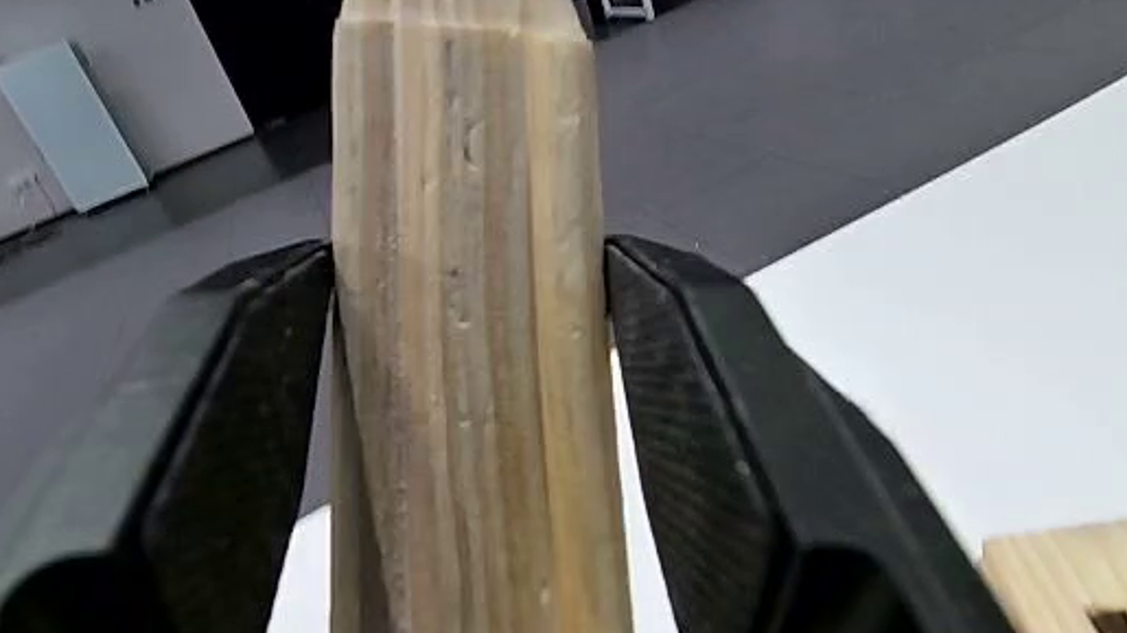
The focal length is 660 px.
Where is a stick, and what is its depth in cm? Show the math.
Position in the image: (465, 215)
Opposite edges: (340, 298), (599, 280)
Size in pixels = √((599 - 340)² + (298 - 280)²) = 260 px
Actual size ≈ 3.7 cm
Distance = focal length × actual size / size in pixels = 660 × 3.7 / 260 = 9.4 cm
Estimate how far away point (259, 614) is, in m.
0.07
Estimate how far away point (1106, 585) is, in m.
0.25
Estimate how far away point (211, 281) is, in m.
0.08
